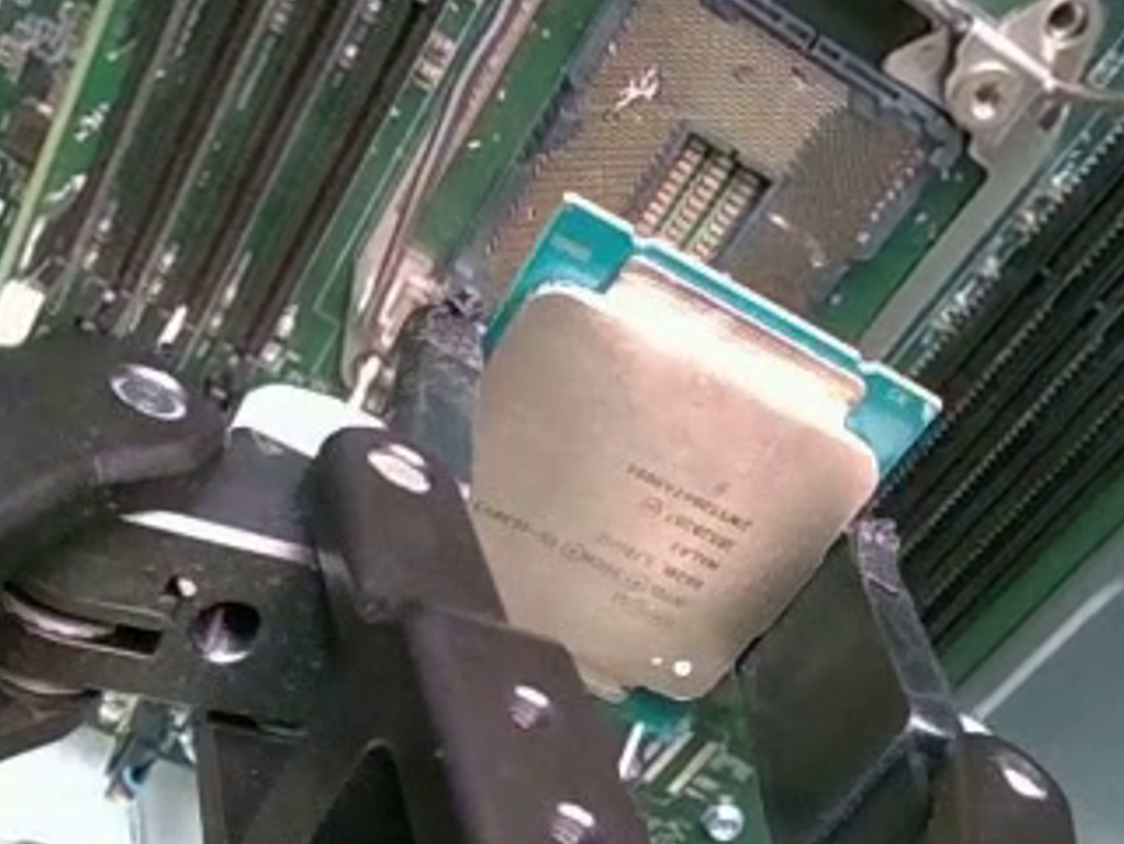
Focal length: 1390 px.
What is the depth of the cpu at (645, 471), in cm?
15.3
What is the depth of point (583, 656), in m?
0.158
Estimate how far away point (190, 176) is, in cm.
19.5
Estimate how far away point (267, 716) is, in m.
0.110
